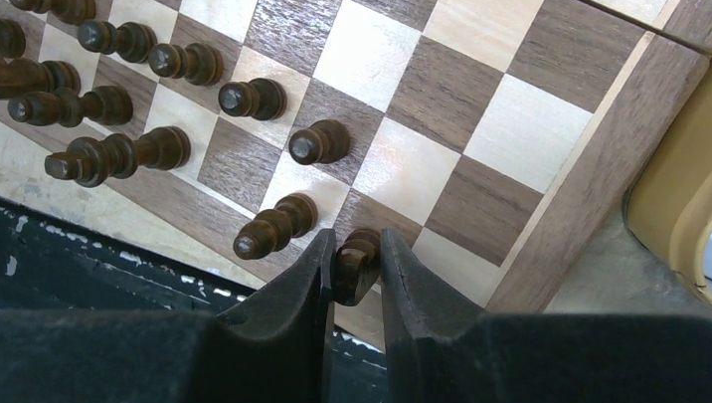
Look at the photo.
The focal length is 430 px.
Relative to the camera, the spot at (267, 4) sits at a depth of 0.16 m.
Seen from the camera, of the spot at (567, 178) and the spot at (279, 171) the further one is the spot at (279, 171).
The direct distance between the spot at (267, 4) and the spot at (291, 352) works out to 0.14 m.
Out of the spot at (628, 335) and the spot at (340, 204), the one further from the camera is the spot at (340, 204).
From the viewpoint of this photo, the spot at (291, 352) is 0.06 m away.
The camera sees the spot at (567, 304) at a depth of 0.17 m.
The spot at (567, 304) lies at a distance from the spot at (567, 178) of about 0.06 m.
